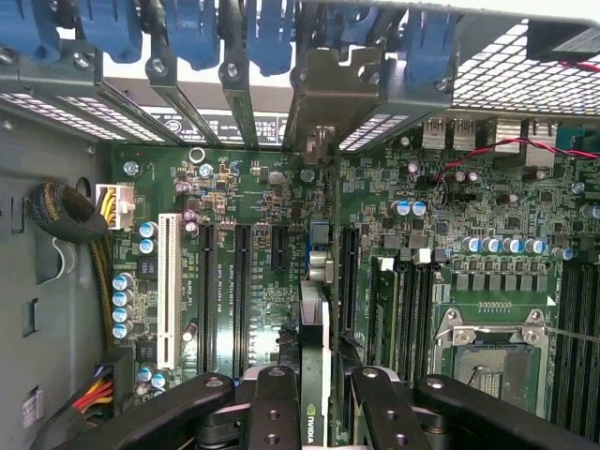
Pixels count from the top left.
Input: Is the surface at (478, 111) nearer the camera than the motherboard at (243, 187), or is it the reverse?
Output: Going with the surface at (478, 111).
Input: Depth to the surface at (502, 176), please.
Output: Maybe 0.226 metres.
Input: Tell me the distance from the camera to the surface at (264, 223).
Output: Depth: 0.216 metres.
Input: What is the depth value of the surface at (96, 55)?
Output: Roughly 0.100 metres.
